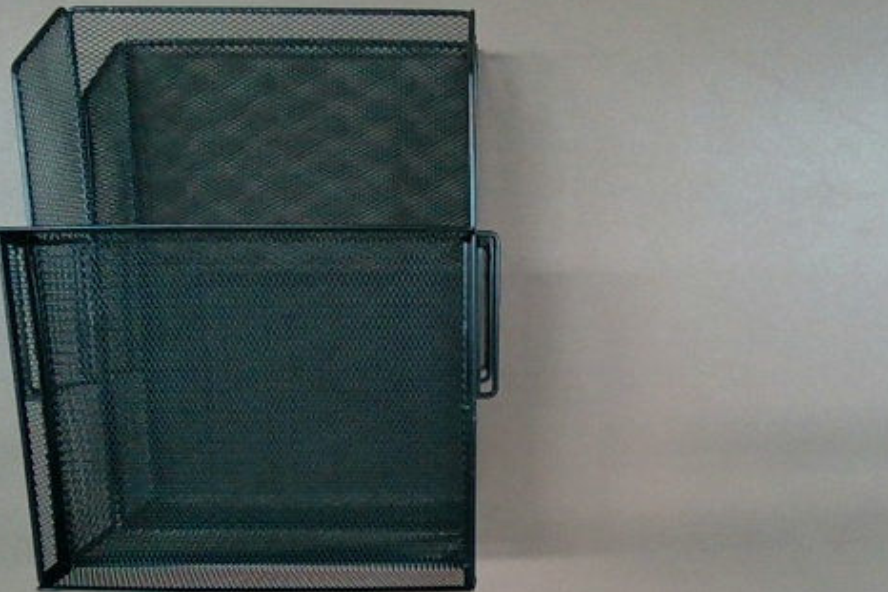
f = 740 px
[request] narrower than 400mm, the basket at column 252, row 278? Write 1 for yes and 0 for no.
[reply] 1
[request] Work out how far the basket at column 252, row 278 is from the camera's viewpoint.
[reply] 0.521m.
